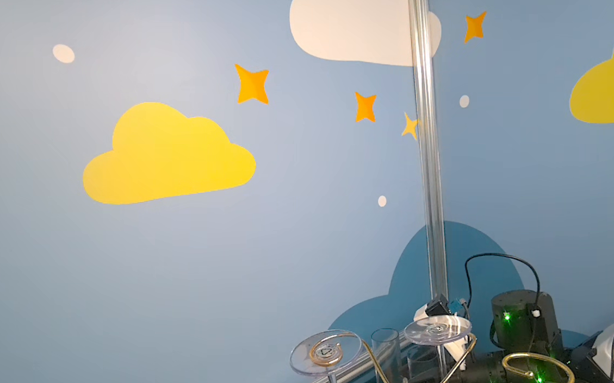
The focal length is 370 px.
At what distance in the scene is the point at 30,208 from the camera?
548 mm

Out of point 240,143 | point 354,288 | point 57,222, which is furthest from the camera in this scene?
point 354,288

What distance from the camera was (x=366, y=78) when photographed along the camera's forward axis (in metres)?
0.84

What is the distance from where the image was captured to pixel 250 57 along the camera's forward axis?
0.71 metres

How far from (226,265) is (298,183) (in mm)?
199

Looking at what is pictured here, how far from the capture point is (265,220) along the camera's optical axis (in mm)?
712

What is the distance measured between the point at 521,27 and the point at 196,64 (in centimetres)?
59.2

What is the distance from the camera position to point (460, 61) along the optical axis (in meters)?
0.84

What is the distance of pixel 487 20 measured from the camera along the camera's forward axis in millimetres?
780

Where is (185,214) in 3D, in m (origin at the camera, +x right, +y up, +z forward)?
(-0.190, -0.043, 0.642)

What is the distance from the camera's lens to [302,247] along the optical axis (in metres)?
0.75

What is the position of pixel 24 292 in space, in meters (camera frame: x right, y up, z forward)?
(-0.361, -0.128, 0.536)

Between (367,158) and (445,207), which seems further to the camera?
(445,207)

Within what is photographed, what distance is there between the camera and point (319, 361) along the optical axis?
1.031ft

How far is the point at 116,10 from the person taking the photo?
613 millimetres

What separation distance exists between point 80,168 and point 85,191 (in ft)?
0.10

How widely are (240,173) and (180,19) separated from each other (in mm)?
217

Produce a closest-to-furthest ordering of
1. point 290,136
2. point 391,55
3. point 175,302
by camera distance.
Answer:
point 175,302
point 290,136
point 391,55

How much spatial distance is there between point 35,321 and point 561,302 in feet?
3.03

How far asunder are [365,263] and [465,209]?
0.29 m

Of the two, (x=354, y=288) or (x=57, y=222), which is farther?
(x=354, y=288)

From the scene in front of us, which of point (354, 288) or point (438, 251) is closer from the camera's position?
point (354, 288)

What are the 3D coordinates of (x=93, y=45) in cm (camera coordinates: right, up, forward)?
(-27.0, 16.7, 59.6)
